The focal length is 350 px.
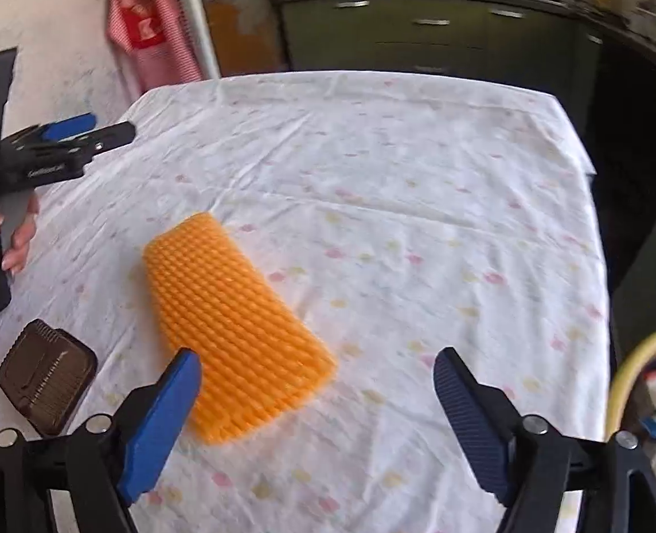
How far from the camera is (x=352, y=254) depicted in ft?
0.719

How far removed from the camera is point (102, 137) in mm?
210

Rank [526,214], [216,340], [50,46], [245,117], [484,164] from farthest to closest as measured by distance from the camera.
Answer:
[50,46]
[245,117]
[484,164]
[526,214]
[216,340]

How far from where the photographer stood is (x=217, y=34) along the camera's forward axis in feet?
3.128

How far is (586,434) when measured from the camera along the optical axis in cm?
12.2

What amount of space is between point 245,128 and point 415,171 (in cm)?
20.5

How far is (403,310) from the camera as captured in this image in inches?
7.37

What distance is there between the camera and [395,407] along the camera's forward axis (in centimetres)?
15.2

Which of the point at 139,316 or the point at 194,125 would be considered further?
the point at 194,125

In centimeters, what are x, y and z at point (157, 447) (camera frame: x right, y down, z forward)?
(-4.3, 4.7, 7.4)

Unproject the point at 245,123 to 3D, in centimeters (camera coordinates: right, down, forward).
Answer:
(-9.5, -16.6, 37.7)

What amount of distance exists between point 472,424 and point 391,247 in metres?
0.148

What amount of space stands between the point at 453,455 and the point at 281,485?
7.7cm

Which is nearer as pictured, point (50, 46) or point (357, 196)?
point (357, 196)

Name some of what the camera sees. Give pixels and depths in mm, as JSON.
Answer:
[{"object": "counter", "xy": [377, 161], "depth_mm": 288}]

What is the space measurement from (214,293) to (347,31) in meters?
1.514

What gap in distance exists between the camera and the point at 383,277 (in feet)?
0.671

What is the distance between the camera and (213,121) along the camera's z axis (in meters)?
0.398
